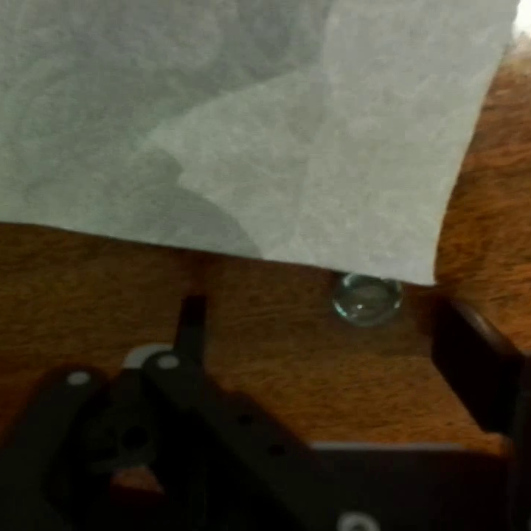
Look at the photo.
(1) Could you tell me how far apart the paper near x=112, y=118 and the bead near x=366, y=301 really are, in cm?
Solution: 9.0
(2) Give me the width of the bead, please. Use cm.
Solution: 2.1
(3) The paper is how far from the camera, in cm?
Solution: 14.3
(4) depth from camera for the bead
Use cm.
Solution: 16.2
